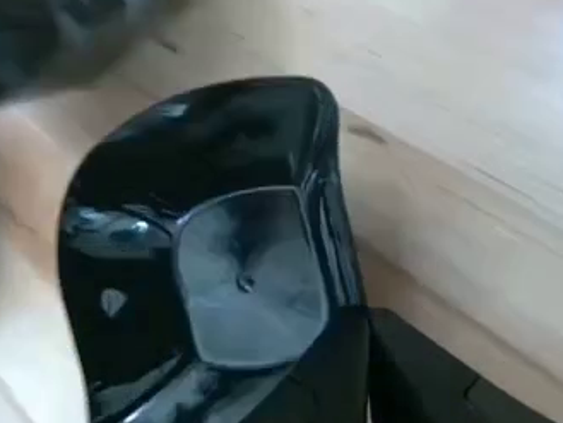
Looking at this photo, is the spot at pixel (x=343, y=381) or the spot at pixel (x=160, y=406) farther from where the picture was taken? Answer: The spot at pixel (x=160, y=406)
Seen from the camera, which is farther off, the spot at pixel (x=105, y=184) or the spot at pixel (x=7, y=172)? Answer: The spot at pixel (x=7, y=172)
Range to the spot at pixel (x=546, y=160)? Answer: 11.9 centimetres
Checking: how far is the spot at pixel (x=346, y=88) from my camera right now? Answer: 14.6 centimetres
